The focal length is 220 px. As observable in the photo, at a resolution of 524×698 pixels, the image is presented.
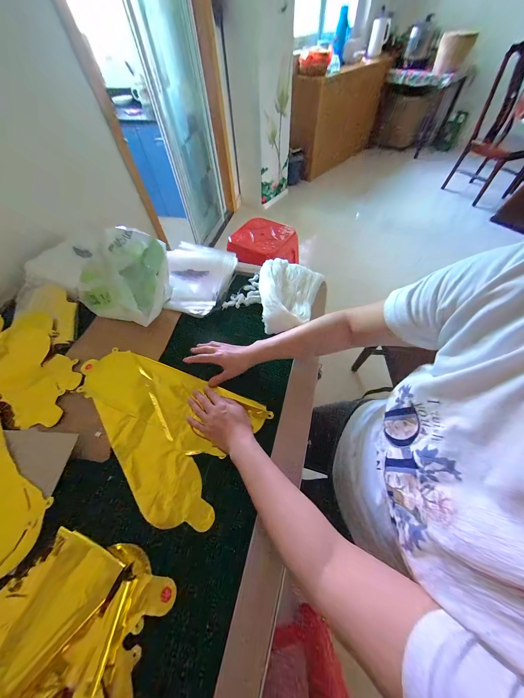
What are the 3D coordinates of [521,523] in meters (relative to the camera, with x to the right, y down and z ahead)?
(0.182, 0.122, 0.157)

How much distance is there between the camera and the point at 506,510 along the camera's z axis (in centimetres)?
16.7

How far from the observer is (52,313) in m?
0.605

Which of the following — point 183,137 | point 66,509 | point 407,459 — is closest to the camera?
point 407,459

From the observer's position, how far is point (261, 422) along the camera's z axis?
448mm

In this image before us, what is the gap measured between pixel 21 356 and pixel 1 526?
37.5 cm

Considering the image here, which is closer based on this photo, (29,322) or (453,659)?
(453,659)

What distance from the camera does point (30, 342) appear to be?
0.562 m

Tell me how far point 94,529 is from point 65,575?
0.174ft

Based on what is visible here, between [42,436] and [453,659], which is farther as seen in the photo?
[42,436]

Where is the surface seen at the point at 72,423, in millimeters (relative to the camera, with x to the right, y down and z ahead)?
(-381, 150, 452)

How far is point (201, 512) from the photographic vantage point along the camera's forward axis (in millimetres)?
369

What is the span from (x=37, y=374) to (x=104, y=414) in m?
0.216

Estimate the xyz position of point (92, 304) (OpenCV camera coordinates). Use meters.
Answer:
(-0.461, -0.121, 0.609)

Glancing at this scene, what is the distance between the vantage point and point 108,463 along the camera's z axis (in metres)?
0.423

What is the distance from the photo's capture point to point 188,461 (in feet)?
1.362

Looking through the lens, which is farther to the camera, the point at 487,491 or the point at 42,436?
the point at 42,436

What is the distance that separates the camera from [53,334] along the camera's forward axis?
0.575 metres

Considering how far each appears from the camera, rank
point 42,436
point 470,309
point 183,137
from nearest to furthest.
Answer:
point 470,309
point 42,436
point 183,137

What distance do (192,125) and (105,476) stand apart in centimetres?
260.8

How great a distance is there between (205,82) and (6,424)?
2.788 meters

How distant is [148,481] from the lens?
1.307ft

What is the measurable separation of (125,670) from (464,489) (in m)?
0.455
